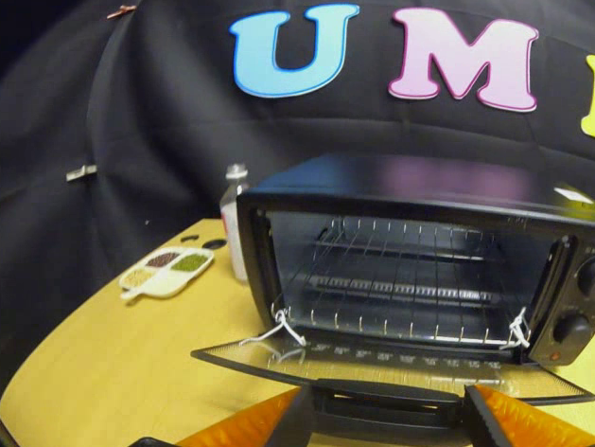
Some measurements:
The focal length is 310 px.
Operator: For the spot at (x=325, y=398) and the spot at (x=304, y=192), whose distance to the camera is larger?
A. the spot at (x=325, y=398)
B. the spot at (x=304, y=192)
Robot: B.
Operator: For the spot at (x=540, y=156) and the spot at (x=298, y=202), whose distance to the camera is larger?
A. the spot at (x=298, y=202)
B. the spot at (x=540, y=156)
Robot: B.
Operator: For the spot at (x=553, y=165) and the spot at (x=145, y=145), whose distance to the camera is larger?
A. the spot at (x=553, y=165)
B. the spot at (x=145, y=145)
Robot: B.
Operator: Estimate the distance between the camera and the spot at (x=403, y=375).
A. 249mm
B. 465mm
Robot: A.
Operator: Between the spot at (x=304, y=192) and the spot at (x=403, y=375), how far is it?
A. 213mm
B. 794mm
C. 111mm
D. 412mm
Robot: A.
